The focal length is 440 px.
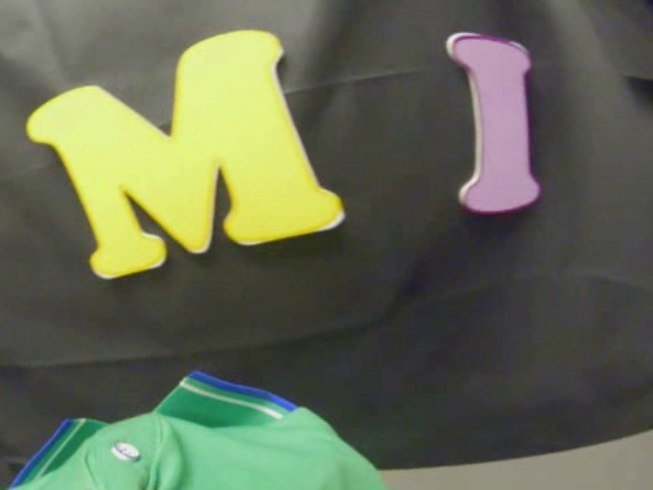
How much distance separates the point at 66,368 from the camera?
652mm

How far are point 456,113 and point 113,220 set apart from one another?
20.35 inches

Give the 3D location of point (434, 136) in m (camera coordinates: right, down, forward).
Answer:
(0.158, -0.166, 0.568)

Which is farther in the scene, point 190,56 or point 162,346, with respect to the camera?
point 162,346

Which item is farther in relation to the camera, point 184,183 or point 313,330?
point 313,330

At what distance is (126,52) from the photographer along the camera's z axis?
0.500 m

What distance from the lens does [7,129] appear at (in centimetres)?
51.5

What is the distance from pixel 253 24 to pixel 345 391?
0.625 metres

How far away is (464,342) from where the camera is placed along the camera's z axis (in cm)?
66.6

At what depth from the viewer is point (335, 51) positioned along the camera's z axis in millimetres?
526

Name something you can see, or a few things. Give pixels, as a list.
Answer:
- green polo shirt (262,489)

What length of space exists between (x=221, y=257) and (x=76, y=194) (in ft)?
0.774

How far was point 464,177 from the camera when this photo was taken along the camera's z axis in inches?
23.09

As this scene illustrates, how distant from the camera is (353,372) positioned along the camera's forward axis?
0.674 m

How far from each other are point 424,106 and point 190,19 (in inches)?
12.60

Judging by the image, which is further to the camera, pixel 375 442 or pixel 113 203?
pixel 375 442

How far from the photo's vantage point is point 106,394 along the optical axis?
0.671 metres

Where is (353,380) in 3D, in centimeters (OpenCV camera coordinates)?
(5.3, 23.8, 67.9)
